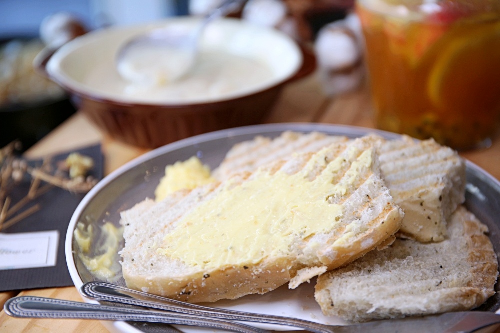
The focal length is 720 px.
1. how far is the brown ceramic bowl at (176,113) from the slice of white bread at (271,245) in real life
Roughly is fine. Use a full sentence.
Going straight from the slice of white bread at (271,245) to the brown ceramic bowl at (176,113) covers 0.13 m.
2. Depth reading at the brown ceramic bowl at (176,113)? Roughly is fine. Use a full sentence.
The brown ceramic bowl at (176,113) has a depth from the camera of 0.40 m.
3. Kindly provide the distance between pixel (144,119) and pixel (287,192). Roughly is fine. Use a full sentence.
The real-world distance between pixel (144,119) and pixel (287,192) is approximately 0.12 m.
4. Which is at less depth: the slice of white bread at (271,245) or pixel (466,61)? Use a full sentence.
The slice of white bread at (271,245) and pixel (466,61) differ in depth, and the closer of them is the slice of white bread at (271,245).
